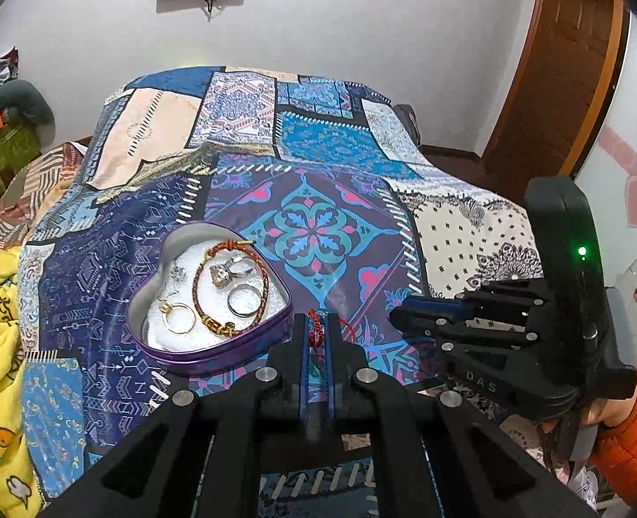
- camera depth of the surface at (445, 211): 0.280 m
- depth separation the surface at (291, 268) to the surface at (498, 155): 1.415 m
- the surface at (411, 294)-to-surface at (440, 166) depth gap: 1.501 m
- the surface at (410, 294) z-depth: 0.203 m
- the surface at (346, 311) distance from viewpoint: 0.194 m
